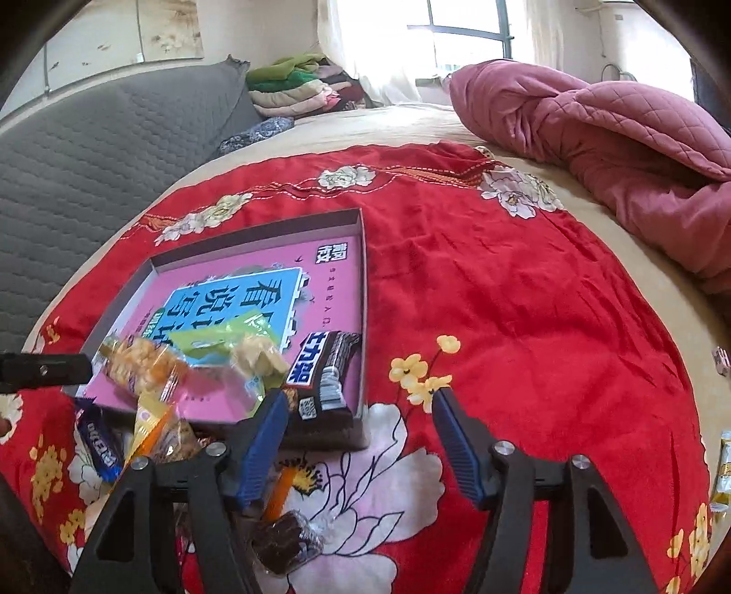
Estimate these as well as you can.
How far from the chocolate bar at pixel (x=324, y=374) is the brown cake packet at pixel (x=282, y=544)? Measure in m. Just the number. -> 0.085
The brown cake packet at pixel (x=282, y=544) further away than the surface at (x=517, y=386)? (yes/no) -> no
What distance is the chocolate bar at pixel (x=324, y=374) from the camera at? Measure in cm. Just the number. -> 13.0
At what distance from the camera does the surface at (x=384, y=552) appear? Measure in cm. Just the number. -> 9.6
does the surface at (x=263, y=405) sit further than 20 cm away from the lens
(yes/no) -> no
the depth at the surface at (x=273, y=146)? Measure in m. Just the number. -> 0.801
